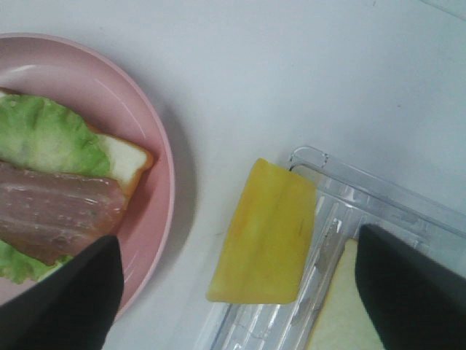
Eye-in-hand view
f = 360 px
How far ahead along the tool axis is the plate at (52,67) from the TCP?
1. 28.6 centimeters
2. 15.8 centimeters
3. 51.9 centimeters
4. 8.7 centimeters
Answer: 2.
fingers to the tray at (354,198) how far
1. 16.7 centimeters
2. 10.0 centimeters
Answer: 1.
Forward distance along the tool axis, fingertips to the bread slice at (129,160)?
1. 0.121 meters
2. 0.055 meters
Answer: 1.
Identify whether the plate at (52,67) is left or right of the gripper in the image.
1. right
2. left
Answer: 2.
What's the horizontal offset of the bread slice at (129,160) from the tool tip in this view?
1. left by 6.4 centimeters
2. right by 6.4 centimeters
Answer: 1.
